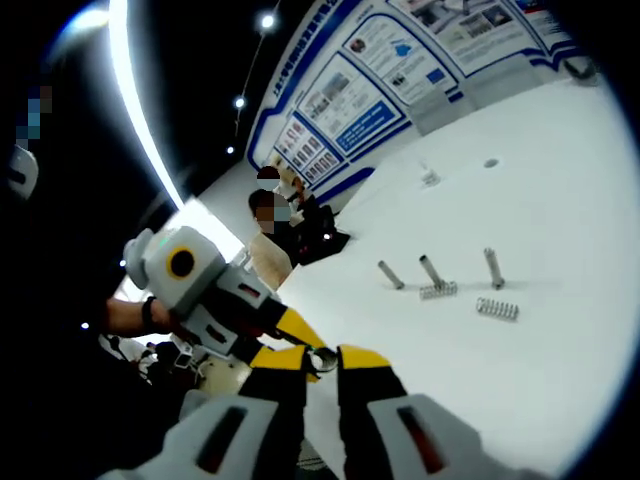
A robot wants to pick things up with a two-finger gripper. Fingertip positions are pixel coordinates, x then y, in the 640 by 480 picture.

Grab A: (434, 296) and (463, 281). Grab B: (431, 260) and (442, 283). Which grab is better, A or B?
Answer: B

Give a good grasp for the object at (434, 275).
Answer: [[431, 287], [434, 261]]

